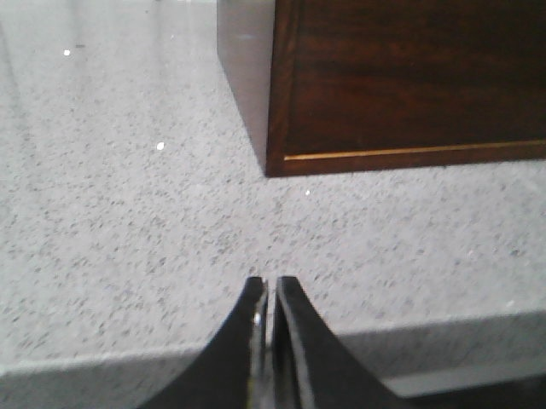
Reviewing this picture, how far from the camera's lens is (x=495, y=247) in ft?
0.695

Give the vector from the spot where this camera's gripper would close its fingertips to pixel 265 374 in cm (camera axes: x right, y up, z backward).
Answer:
(-0.2, -1.4, 1.0)

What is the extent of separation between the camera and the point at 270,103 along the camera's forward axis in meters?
0.226

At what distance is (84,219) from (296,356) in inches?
6.45

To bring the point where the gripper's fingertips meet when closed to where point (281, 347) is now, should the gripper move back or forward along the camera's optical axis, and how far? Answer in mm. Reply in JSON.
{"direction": "back", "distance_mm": 23}

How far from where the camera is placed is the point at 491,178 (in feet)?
0.871

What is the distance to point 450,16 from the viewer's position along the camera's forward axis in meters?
0.222

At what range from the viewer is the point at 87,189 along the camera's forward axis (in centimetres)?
22.6

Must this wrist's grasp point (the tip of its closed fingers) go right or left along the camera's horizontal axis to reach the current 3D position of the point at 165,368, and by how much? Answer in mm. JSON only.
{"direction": "left", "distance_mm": 39}

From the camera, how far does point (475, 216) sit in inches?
9.07

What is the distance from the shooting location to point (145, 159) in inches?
10.04

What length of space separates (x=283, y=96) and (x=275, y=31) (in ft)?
0.111

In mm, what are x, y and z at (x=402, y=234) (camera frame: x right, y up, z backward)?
(65, -24, -214)

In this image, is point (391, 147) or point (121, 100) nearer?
point (391, 147)

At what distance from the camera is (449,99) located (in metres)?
0.250

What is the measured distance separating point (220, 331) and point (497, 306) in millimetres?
147

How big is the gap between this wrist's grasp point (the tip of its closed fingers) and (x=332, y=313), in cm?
6.3

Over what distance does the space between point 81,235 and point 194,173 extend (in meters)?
0.072

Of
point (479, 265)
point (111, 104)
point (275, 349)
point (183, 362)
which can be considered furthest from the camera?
point (111, 104)

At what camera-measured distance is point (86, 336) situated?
15.5cm

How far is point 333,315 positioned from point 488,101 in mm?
172

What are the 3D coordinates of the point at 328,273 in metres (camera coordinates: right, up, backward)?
(0.024, -0.039, -0.189)

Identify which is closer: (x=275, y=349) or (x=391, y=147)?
(x=275, y=349)

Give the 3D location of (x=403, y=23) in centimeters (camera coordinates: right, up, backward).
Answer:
(6.7, 8.4, -21.8)

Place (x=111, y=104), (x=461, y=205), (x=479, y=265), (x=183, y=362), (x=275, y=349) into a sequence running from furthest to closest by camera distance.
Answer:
(x=111, y=104) → (x=461, y=205) → (x=479, y=265) → (x=183, y=362) → (x=275, y=349)

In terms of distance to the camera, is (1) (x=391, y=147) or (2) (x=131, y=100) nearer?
(1) (x=391, y=147)

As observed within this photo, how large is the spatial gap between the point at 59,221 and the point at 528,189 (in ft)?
0.866
